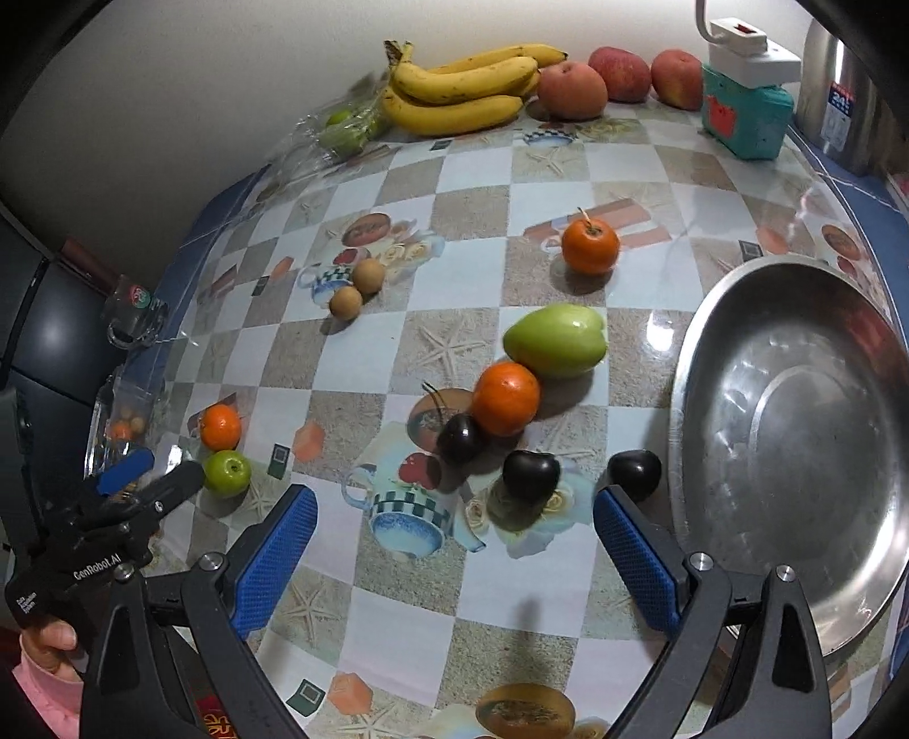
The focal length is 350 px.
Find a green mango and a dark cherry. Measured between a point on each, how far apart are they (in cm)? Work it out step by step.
Green mango: at (560, 340), depth: about 16.0 cm
Dark cherry: at (636, 470), depth: about 14.0 cm
Difference in the image plane: about 6.8 cm
Depth difference = 16.0 - 14.0 = 2.0 cm
Total distance = sqrt(difference in the image plane^2 + depth difference^2) = sqrt(6.8^2 + 2.0^2) = 7.1 cm
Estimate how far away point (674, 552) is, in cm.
6.8
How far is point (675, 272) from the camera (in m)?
0.183
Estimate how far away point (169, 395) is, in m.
0.337
